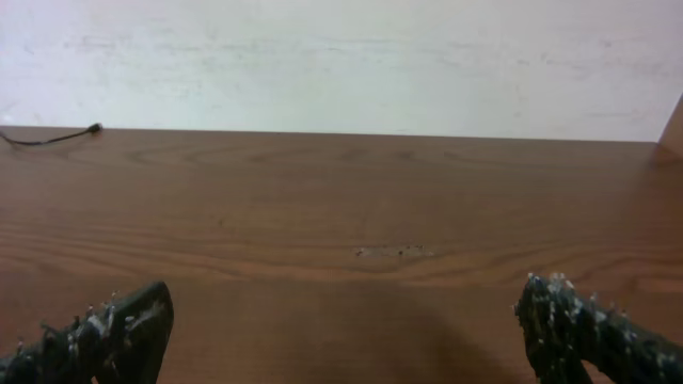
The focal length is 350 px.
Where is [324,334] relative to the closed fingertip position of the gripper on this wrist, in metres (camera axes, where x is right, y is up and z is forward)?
(-0.010, -0.081, 0.182)

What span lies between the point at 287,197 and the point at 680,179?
1.843ft

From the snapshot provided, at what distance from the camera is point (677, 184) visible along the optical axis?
484 mm

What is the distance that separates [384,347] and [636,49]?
60.8cm

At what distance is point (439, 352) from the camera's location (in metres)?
0.264

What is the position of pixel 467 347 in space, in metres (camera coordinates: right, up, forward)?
(0.101, -0.123, 0.268)

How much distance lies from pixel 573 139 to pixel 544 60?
0.161 m

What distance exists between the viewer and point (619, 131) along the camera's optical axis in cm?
60.2

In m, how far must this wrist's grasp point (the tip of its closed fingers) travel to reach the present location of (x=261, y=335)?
0.206

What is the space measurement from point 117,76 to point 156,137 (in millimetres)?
116

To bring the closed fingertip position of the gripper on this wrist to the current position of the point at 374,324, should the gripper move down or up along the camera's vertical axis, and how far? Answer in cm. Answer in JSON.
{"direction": "down", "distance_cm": 7.6}

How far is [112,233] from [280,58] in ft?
1.150

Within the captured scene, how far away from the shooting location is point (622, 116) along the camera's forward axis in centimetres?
58.9

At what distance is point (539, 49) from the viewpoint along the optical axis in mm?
538

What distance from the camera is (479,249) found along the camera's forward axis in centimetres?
36.5

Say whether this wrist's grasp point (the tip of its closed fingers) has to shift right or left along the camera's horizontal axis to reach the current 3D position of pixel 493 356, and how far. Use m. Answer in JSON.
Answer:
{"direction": "right", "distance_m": 0.118}

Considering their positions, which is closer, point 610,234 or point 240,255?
point 240,255

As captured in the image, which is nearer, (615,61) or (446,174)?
(446,174)

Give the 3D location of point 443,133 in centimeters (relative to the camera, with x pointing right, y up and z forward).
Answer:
(18.6, 10.0, 61.3)

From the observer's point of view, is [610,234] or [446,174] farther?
[446,174]

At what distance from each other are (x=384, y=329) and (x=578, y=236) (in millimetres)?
262

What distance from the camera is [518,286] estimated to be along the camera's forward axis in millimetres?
321

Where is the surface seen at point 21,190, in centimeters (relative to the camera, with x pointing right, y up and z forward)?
(-41.2, 0.0, 44.6)

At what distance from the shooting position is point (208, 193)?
449mm

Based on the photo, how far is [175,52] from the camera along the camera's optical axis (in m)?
0.555

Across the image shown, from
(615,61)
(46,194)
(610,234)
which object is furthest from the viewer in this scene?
(615,61)

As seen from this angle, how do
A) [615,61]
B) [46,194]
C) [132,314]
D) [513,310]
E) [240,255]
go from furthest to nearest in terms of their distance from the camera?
[615,61] > [46,194] > [240,255] > [513,310] > [132,314]
